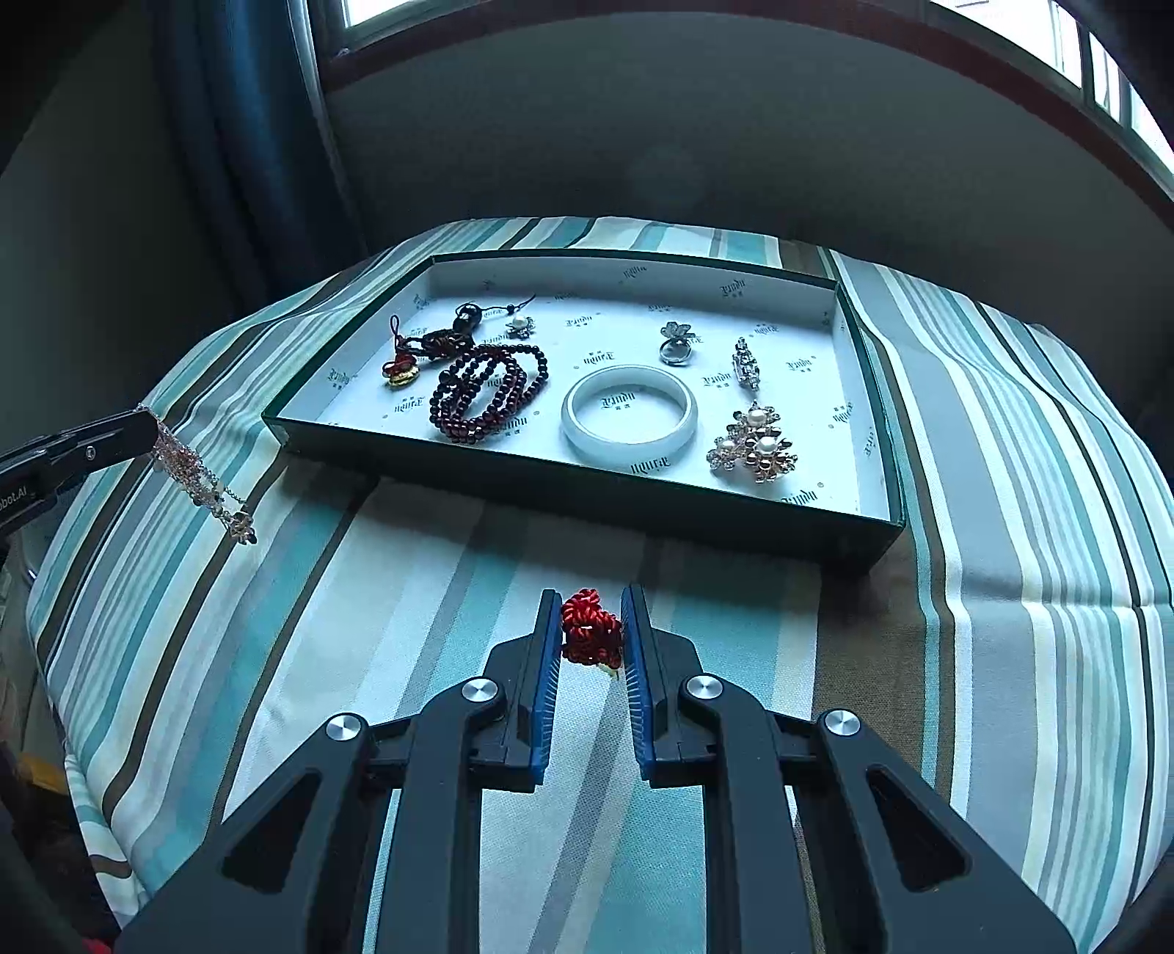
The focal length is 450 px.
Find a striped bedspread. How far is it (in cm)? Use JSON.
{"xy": [368, 564], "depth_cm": 18.8}
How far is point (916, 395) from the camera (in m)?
0.233
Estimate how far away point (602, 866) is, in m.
0.109
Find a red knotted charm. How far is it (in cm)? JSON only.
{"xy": [593, 630], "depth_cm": 11.3}
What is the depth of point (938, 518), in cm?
17.5
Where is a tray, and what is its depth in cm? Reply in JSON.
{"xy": [601, 310], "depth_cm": 30.4}
